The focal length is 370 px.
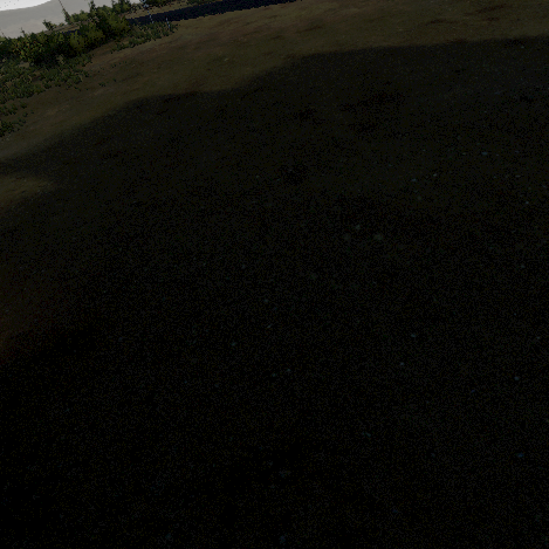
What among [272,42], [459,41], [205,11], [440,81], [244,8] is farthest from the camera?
[205,11]

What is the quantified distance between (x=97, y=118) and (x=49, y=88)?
37.2 feet

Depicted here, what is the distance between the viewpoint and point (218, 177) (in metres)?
6.91

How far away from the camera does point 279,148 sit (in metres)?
7.20

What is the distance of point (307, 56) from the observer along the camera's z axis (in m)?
11.9

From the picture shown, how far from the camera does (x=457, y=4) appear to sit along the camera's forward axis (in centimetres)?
1209

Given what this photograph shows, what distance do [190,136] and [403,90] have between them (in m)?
5.05

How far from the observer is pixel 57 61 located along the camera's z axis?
26826 millimetres

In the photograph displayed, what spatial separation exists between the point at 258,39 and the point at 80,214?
44.9 ft

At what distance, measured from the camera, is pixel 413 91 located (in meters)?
7.49

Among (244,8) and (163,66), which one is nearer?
(163,66)

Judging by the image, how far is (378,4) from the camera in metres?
15.3

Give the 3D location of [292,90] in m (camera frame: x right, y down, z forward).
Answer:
(0.50, -4.93, 9.61)

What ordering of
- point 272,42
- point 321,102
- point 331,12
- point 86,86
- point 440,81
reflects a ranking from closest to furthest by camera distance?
point 440,81, point 321,102, point 272,42, point 331,12, point 86,86

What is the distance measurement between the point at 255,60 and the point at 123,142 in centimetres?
637

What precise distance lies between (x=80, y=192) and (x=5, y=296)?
321 centimetres

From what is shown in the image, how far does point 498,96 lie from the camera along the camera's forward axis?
6249 mm

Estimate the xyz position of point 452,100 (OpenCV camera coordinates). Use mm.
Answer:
(3411, -3335, 6654)

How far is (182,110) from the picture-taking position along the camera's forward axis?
10968 mm

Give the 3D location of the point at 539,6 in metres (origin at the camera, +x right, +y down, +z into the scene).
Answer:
(7.57, -7.65, 9.55)

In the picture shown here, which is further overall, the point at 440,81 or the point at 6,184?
the point at 6,184

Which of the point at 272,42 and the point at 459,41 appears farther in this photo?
the point at 272,42

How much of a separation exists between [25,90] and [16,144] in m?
11.1
